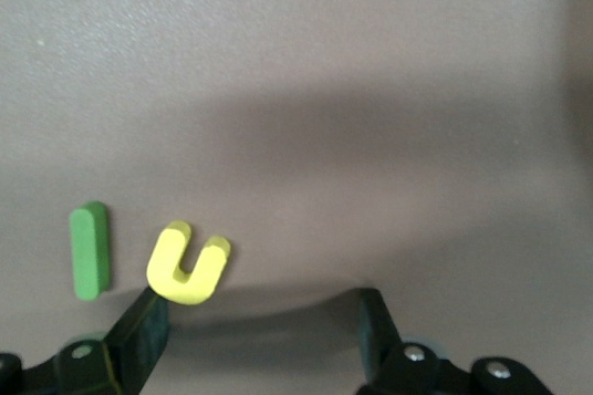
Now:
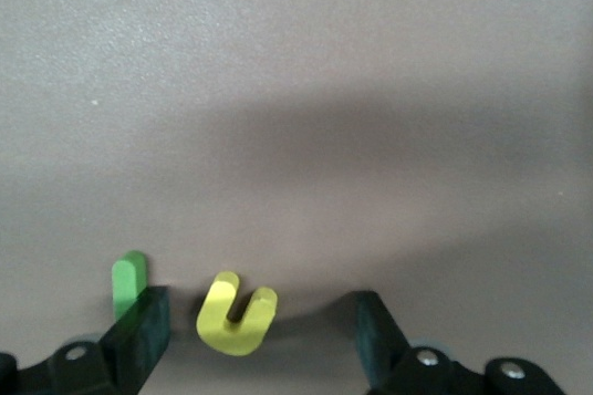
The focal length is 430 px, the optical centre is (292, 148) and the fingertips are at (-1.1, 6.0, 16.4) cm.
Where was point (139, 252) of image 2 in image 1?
[101, 203]
